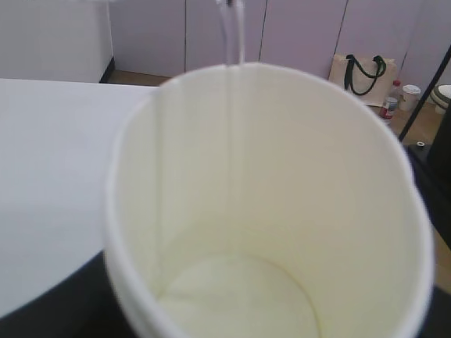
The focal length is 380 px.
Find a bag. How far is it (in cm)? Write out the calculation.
Location: (365, 77)
Opposite edges: (330, 70), (391, 84)
Apparent size = √((391 − 330)² + (84 − 70)²) = 63 px
Real size ≈ 36.9 cm
Depth = focal length × real size ÷ apparent size = 380 × 36.9 ÷ 63 = 222.6 cm
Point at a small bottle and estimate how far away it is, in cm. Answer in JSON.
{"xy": [388, 108], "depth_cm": 214.9}
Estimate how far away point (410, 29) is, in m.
2.066
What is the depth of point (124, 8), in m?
1.915
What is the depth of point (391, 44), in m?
2.111
